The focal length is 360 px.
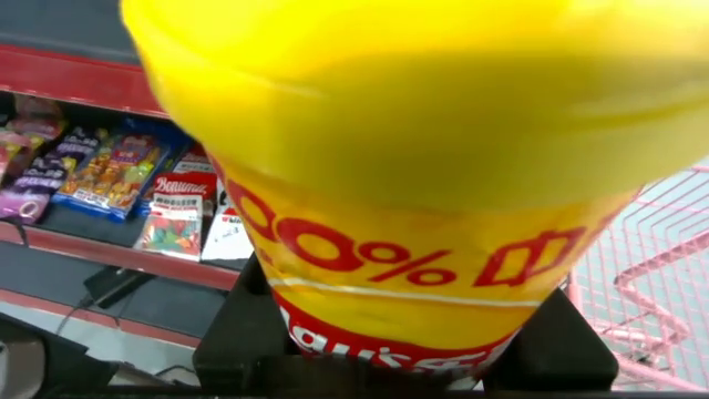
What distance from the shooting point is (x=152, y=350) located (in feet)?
3.321

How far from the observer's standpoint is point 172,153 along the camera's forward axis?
0.763m

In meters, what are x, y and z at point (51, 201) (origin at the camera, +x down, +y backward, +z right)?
(-0.006, -0.713, -0.596)

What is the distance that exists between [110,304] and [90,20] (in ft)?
2.956

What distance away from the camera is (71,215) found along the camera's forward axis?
0.704 metres

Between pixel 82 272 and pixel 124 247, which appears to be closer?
pixel 124 247

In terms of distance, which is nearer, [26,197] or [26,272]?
[26,197]

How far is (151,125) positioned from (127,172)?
0.127 meters

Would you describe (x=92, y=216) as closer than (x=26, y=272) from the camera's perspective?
Yes

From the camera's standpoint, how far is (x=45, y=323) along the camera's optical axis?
3.355 ft

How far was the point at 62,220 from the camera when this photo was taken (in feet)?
2.297

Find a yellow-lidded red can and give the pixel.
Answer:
(410, 222)

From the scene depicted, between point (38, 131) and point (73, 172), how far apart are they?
18.6 cm

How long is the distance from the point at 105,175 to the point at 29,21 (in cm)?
44.0

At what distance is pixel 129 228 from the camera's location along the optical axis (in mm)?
687

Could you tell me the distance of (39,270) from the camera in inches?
40.16

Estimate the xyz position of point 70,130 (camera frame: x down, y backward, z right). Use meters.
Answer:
(-0.165, -0.809, -0.636)

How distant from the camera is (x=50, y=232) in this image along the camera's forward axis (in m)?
0.691
